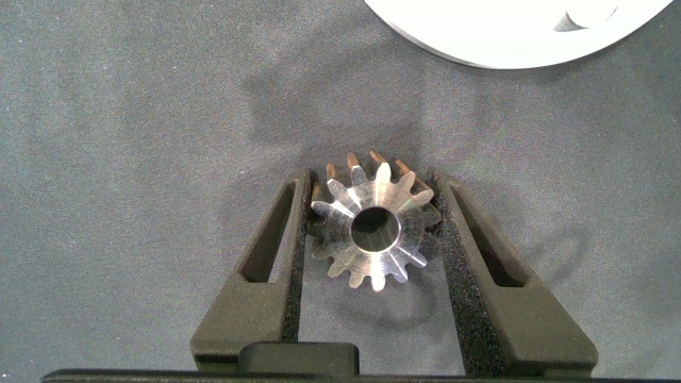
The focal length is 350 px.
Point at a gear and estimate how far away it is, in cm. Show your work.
Location: (379, 250)
Endpoints: (351, 287), (389, 165)
Size in the image = √((389 − 351)² + (287 − 165)²) = 128 px
Actual size ≈ 4.3 cm
Distance = focal length × actual size / size in the image = 350 × 4.3 / 128 = 11.8 cm
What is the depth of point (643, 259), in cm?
14.5
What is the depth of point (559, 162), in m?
0.130
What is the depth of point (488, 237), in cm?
9.1
